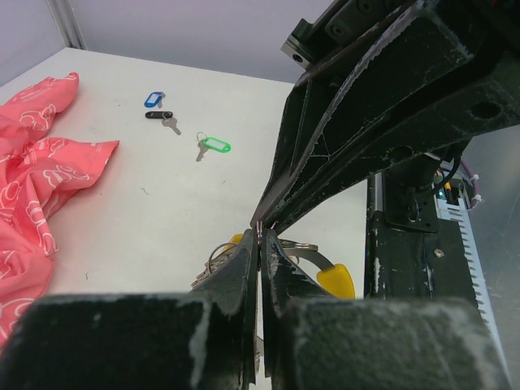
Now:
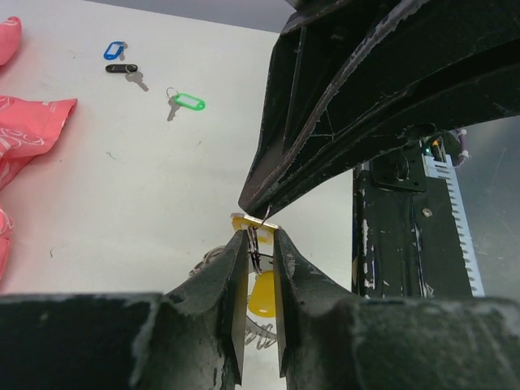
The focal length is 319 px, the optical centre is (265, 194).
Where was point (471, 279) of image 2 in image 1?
[485, 321]
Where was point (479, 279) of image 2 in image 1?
[493, 322]
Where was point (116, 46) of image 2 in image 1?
[155, 96]
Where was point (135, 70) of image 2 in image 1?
[170, 116]
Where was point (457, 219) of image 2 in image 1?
[469, 261]
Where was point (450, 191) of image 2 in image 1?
[463, 233]
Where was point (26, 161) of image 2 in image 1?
[72, 193]
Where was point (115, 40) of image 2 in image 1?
[155, 90]
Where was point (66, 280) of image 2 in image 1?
hidden
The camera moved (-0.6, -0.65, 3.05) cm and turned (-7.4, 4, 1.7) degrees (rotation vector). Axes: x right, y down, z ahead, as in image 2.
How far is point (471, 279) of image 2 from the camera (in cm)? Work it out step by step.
Match in image 1: (485, 321)
Lens distortion: small
With the camera's turn undone = (485, 321) rotated by (7.4, -4, -1.7) degrees = (449, 265)
Parallax in x = 449 - 471 = -22 px
Pixels from centre = 449 - 265 = 184 px
Depth = (focal length * move right - pixels from centre * move ahead) / parallax = (319 * (-0.6) - 184 * 3.05) / (-22) = (-191.4 - 561.2) / (-22) = -752.6 / (-22) = 34.2 cm
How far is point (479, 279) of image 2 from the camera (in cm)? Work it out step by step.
Match in image 1: (493, 322)
Lens distortion: small
With the camera's turn undone = (493, 322) rotated by (7.4, -4, -1.7) degrees = (456, 266)
Parallax in x = 456 - 479 = -23 px
Pixels from centre = 456 - 265 = 191 px
Depth = (focal length * move right - pixels from centre * move ahead) / parallax = (319 * (-0.6) - 191 * 3.05) / (-23) = (-191.4 - 582.55) / (-23) = -773.95 / (-23) = 33.6 cm
